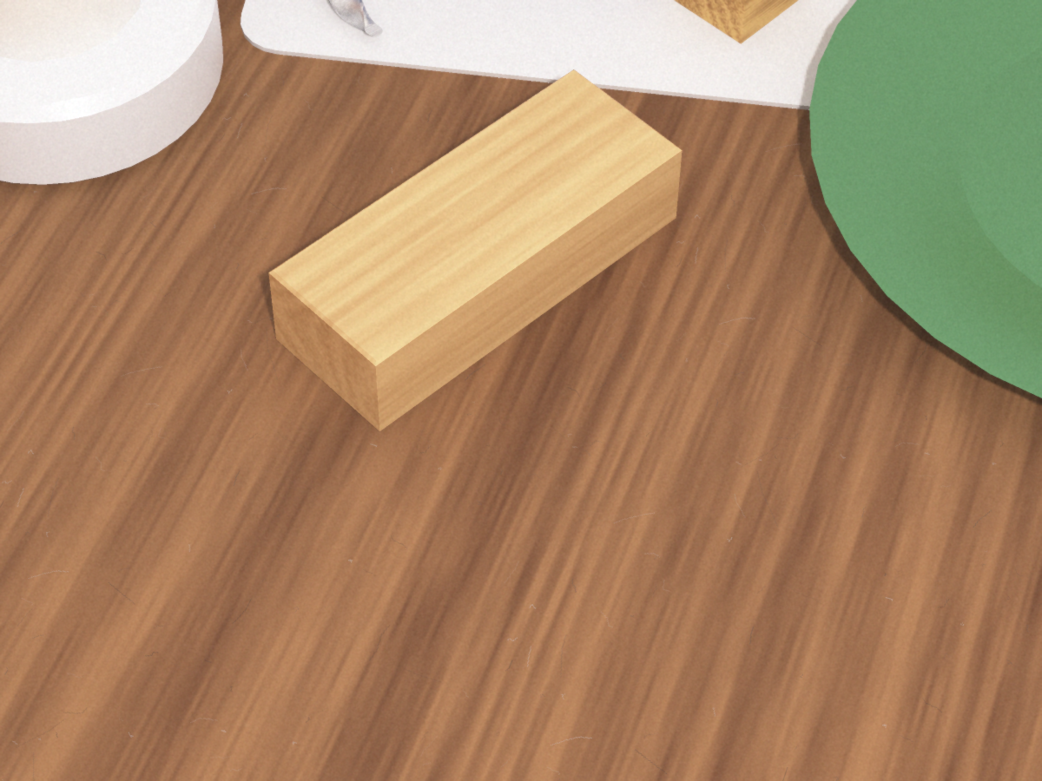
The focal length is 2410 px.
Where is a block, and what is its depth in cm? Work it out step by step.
Location: (474, 247)
Edges: (306, 365), (643, 121)
Size in the image = √((643 − 306)² + (365 − 121)²) = 416 px
Physical size ≈ 12.5 cm
Depth = focal length × physical size / size in the image = 2410 × 12.5 / 416 = 72.4 cm
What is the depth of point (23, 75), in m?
0.730
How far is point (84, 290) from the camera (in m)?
0.724
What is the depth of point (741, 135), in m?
0.766
